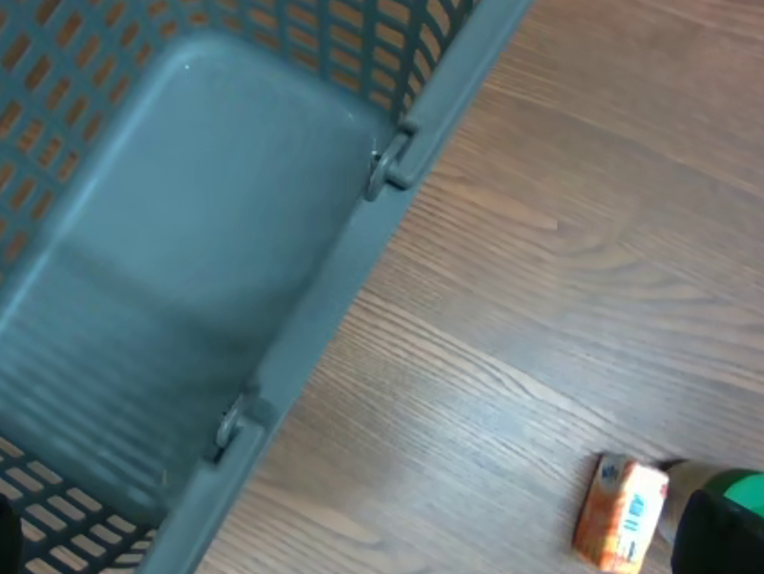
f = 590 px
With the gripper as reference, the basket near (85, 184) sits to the left.
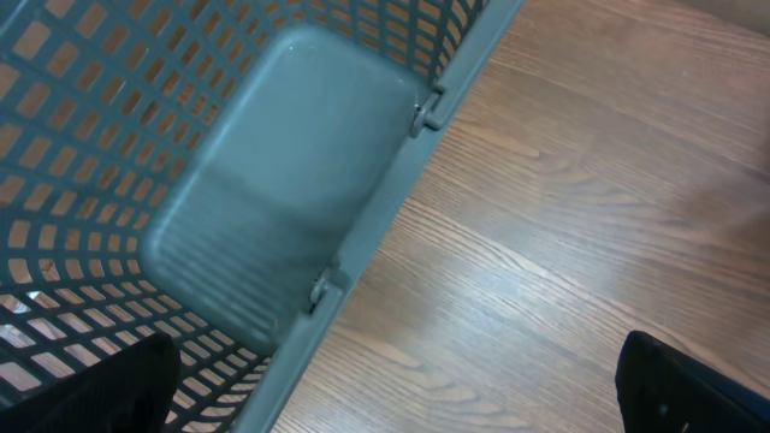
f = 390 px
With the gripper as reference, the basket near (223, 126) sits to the left.
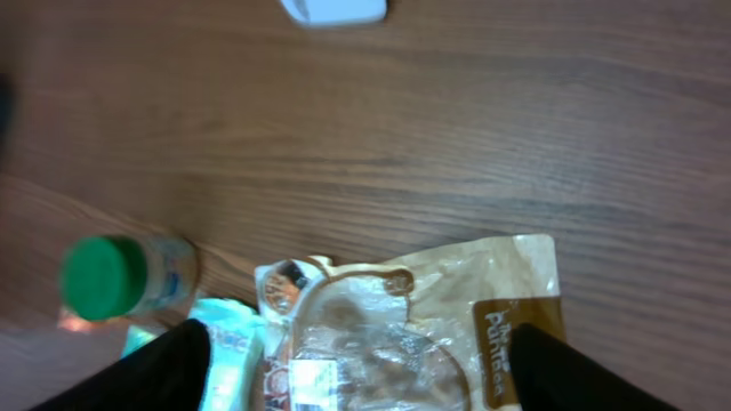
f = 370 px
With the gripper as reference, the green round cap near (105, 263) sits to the left.
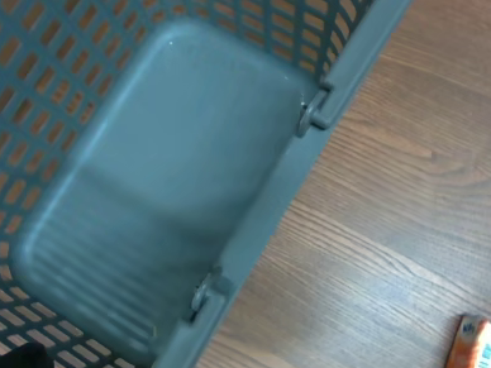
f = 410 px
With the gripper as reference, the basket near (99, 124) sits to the left.
